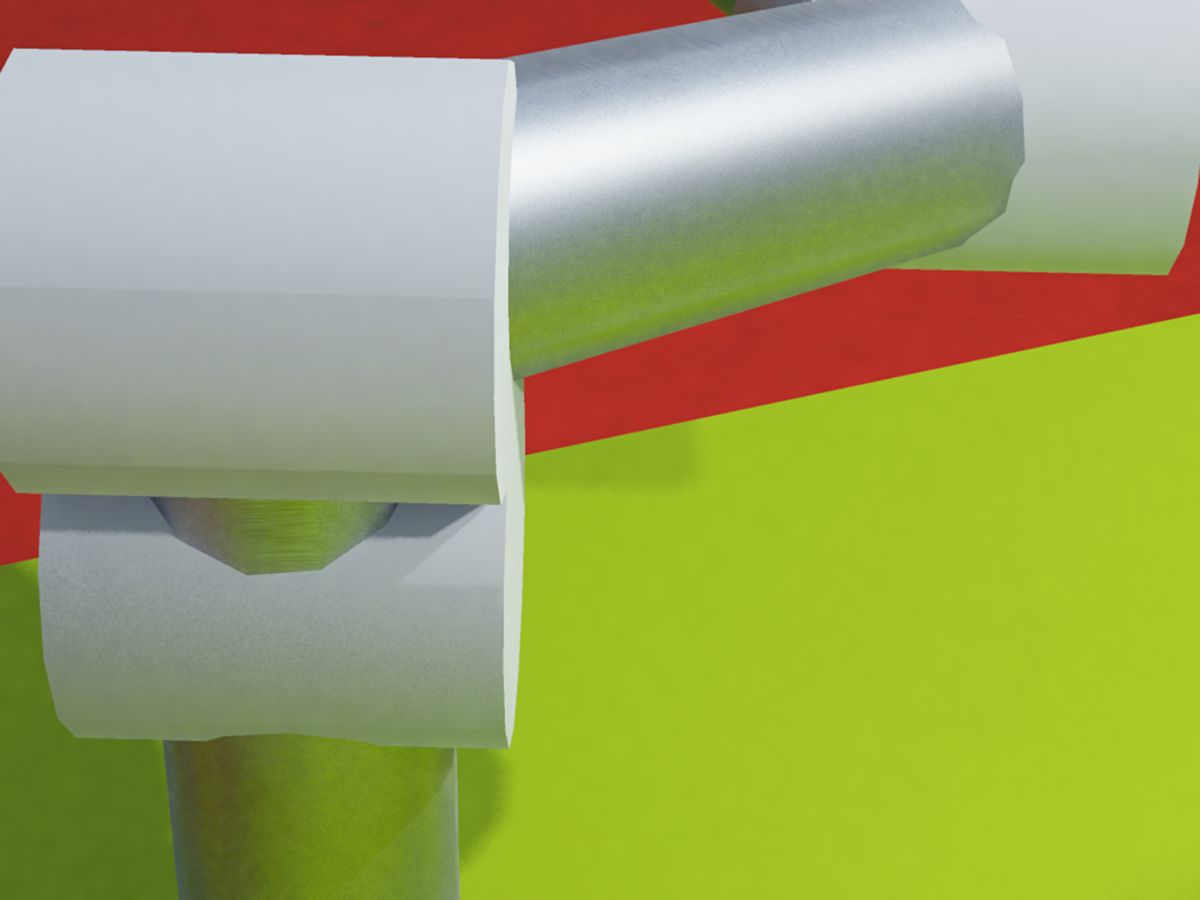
depth of point <1084, 469>
[inches] A rough figure will do.
40 inches
depth of point <82, 284>
[inches] A rough figure will do.
20 inches
depth of point <451, 815>
[inches] A rough figure will do.
25 inches
depth of point <1071, 94>
[inches] A rough figure will do.
26 inches
depth of point <157, 746>
[inches] A rough figure will do.
34 inches
depth of point <786, 234>
[inches] A rough figure will do.
24 inches
